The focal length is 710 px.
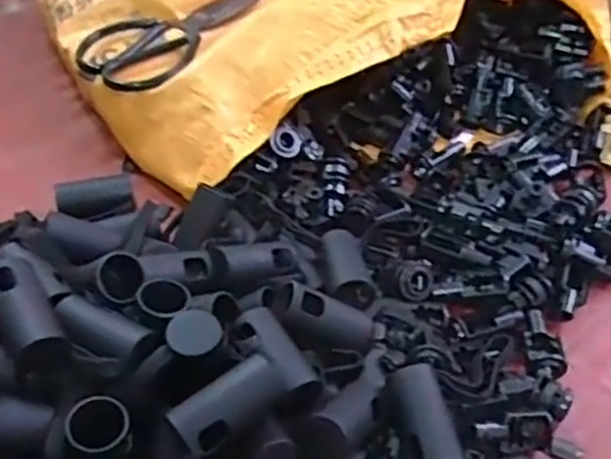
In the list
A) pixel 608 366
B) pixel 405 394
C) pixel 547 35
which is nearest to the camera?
pixel 405 394

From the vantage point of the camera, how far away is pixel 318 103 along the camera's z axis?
0.663m

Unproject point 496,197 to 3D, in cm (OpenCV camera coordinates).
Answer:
(15.9, -2.6, 59.8)

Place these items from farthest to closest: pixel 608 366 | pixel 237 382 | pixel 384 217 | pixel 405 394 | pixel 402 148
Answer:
pixel 402 148, pixel 384 217, pixel 608 366, pixel 405 394, pixel 237 382

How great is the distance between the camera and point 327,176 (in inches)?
22.80

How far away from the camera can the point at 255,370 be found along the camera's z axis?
37.8 centimetres

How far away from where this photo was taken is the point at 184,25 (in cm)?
65.8

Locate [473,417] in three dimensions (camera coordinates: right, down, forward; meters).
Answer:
(0.104, 0.117, 0.435)

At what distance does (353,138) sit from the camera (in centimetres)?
66.2

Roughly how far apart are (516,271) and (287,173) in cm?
20.2

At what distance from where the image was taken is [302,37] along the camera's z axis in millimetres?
609

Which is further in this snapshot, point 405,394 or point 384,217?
point 384,217

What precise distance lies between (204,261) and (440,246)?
178mm

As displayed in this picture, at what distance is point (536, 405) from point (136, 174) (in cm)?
37.8

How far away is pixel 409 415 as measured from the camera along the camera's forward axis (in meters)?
0.408

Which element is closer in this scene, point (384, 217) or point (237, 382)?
point (237, 382)

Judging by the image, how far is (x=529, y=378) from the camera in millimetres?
464

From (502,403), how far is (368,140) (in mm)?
296

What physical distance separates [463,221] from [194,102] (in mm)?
243

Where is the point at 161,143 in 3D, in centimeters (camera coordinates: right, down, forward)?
(-12.3, -7.2, 61.0)

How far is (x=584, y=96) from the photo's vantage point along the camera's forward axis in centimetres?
68.2

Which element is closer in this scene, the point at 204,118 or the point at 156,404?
the point at 156,404

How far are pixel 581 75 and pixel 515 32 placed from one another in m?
0.084
